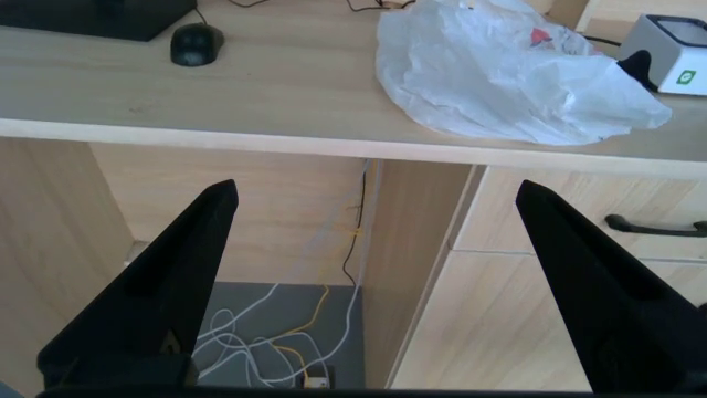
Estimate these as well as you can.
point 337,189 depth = 0.956 m.
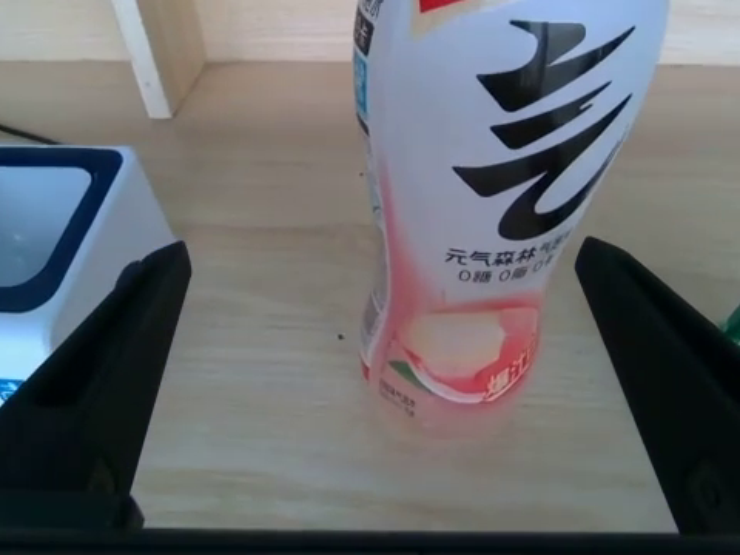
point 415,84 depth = 0.094 m.
